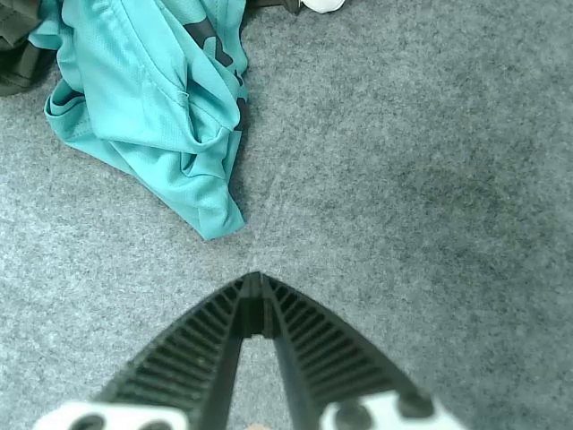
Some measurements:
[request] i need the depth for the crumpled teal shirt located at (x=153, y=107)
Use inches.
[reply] 9.2 inches
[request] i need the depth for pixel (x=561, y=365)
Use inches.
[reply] 10.4 inches
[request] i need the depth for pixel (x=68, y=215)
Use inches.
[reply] 10.9 inches
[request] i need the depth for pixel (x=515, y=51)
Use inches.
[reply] 10.4 inches
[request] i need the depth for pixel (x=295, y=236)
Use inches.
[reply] 10.6 inches
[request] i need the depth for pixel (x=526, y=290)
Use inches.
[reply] 10.4 inches
